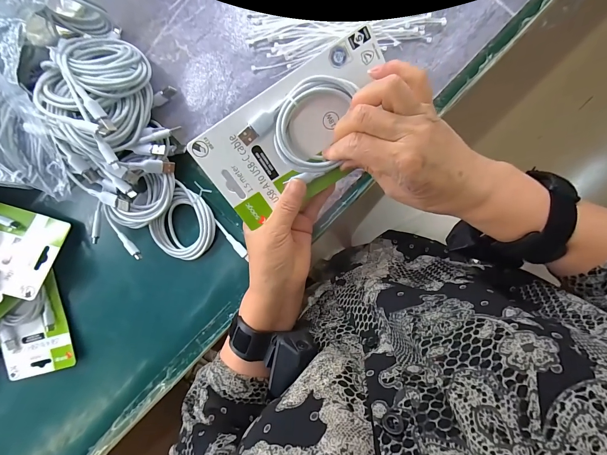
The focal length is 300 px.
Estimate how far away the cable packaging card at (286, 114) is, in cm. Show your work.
Endpoints: (210, 180), (384, 59)
True size ≈ 18.5 cm
Size in the image = sqrt((384 - 210)^2 + (180 - 59)^2) = 212 px
Depth = focal length * true size / size in the image = 300 * 18.5 / 212 = 26.2 cm
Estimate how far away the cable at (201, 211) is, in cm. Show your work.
Endpoints: (176, 179), (246, 259)
True size ≈ 13.1 cm
Size in the image = sqrt((246 - 176)^2 + (259 - 179)^2) = 106 px
Depth = focal length * true size / size in the image = 300 * 13.1 / 106 = 37.1 cm
